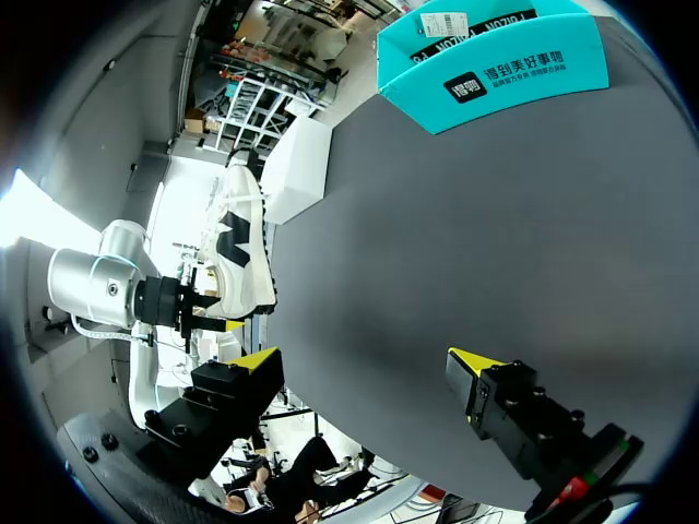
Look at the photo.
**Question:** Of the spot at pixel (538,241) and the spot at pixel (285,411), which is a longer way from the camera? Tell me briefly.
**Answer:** It's the spot at pixel (285,411).

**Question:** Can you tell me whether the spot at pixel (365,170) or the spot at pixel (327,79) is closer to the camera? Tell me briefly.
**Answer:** The spot at pixel (365,170) is closest.

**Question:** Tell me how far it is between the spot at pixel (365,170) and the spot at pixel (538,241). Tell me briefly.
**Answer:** I get 44.2 centimetres.

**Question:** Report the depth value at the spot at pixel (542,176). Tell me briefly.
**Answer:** I'd estimate 23.5 centimetres.

